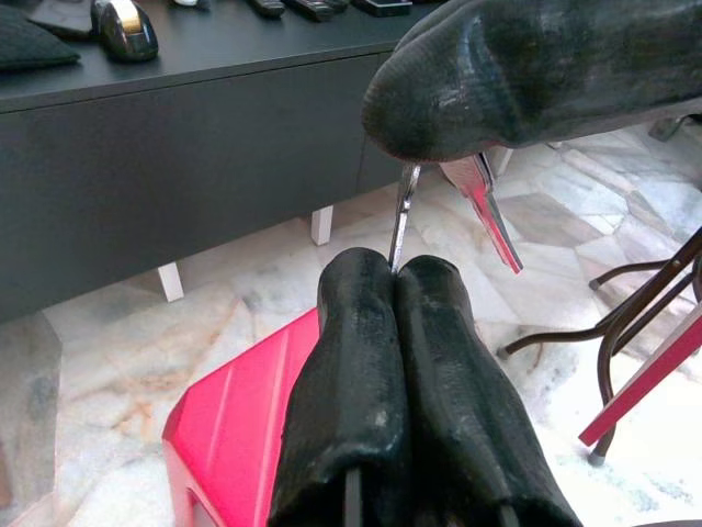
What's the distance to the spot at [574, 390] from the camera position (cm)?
approx. 96.3 centimetres
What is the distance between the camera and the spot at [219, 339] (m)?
approx. 0.951 metres
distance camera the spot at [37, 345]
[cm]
approx. 89.9 centimetres
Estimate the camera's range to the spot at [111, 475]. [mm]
approx. 751 millimetres
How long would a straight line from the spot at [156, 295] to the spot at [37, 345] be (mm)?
approx. 241 millimetres
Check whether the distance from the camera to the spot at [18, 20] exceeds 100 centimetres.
no
